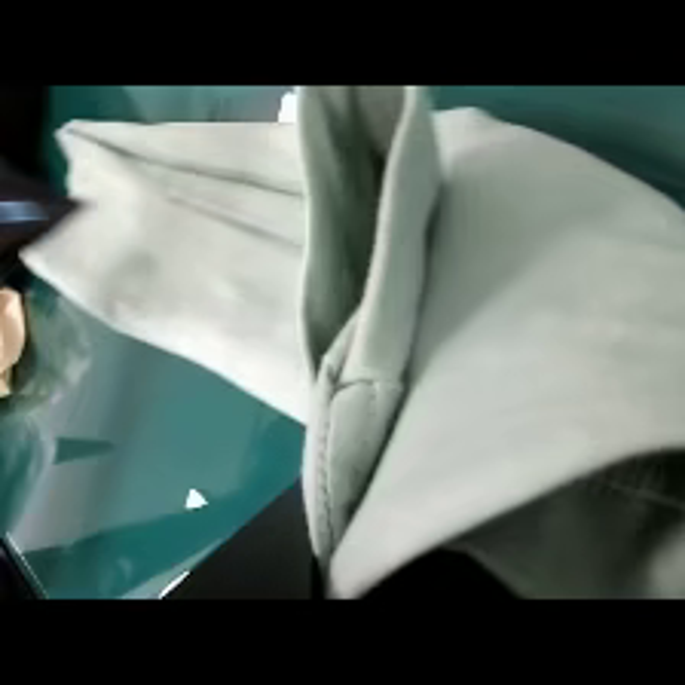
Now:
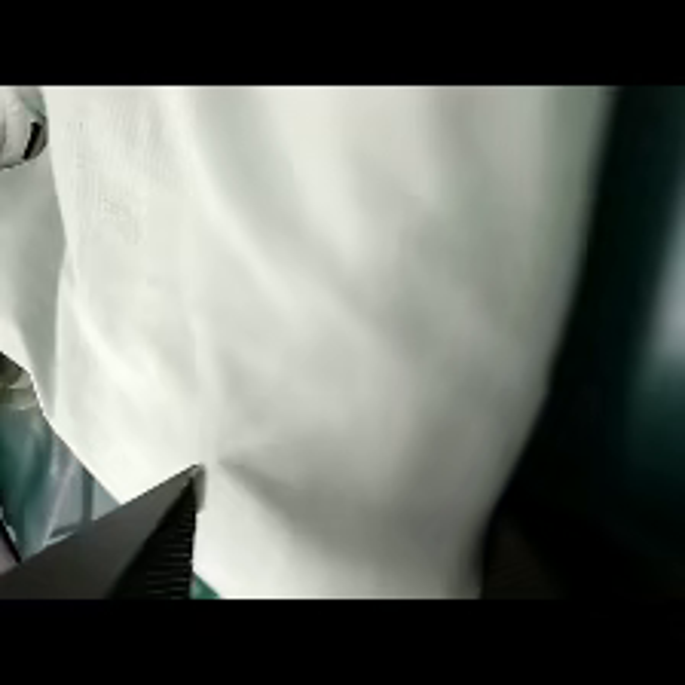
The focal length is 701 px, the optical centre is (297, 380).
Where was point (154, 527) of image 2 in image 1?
on the gripper
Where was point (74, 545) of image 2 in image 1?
on the gripper
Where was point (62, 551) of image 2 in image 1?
on the gripper
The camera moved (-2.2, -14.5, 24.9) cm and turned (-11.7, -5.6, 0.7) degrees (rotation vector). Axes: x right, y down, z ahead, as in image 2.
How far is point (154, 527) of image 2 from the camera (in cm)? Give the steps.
Match in image 1: it moves with the camera, so can't triangulate
Estimated depth ≈ 13.5 cm
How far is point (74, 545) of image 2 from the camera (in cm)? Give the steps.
Match in image 1: it moves with the camera, so can't triangulate
Estimated depth ≈ 12.3 cm
